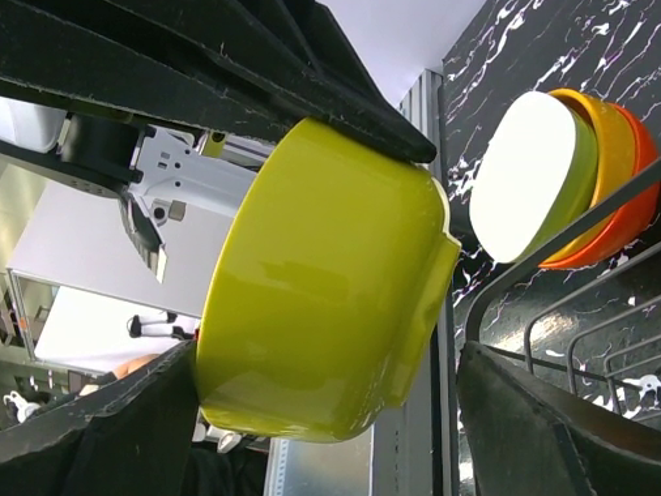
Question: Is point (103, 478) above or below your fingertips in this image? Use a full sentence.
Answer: In the image, point (103, 478) is below the fingertips.

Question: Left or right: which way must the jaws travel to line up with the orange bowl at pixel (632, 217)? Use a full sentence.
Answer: Aligning the TCP with the orange bowl at pixel (632, 217) requires a shift to the right.

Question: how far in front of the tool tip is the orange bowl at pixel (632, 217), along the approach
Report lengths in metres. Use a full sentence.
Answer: The remaining forward travel before the fingers are even with the orange bowl at pixel (632, 217) is 0.137 m.

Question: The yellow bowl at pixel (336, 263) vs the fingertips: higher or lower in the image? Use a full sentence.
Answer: In the image, the yellow bowl at pixel (336, 263) appears higher than the fingertips.

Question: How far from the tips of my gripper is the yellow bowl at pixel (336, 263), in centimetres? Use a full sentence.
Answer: The separation between the fingertips and the yellow bowl at pixel (336, 263) measures 3.2 cm.

